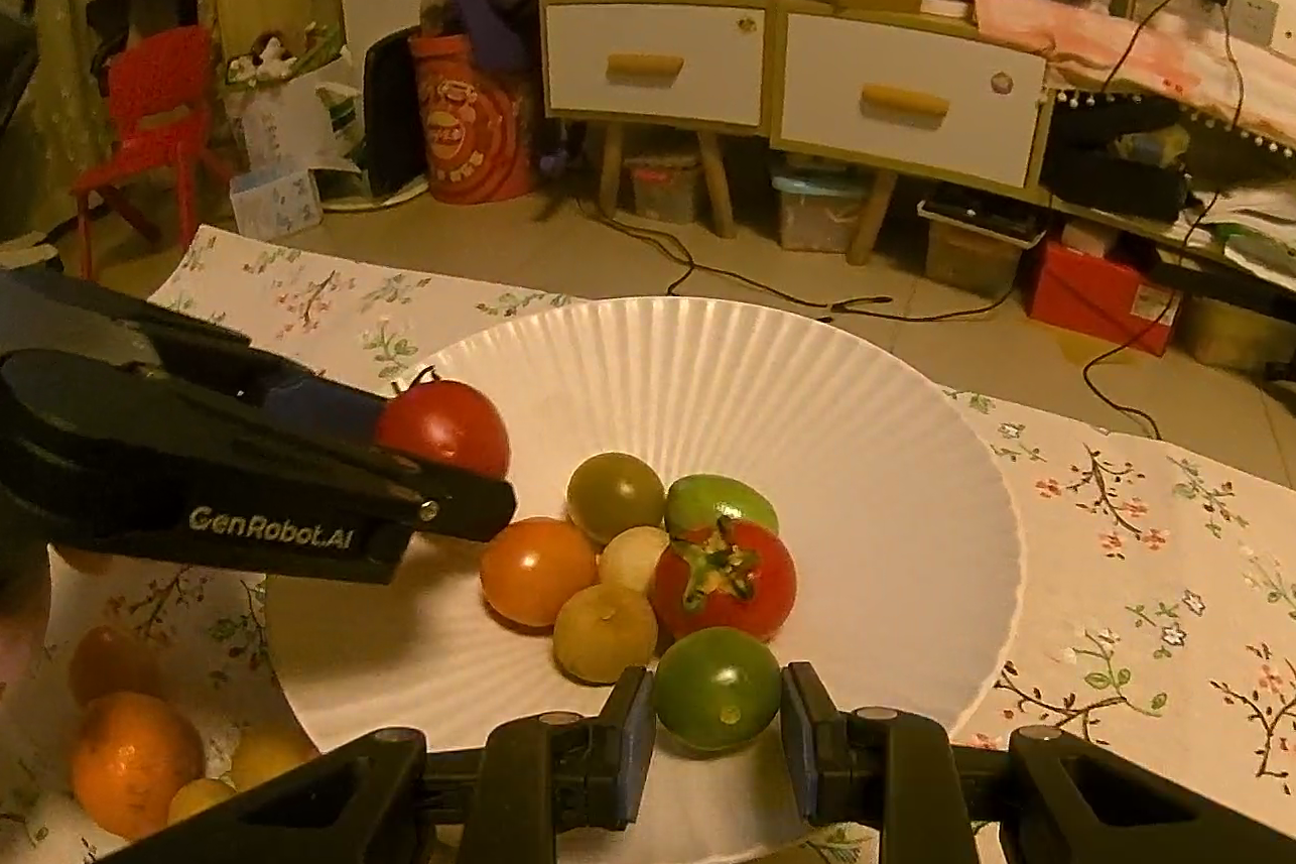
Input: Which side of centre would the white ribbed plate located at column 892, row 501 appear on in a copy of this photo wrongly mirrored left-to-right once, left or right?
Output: Left
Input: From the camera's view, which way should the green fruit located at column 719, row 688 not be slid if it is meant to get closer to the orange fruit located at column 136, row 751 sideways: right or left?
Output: Right
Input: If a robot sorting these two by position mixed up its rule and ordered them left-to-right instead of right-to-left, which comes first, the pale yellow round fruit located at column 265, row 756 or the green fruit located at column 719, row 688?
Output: The pale yellow round fruit
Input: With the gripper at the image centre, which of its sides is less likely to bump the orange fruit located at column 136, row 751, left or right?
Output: Right
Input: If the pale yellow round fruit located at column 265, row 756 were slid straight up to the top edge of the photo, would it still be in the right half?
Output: No
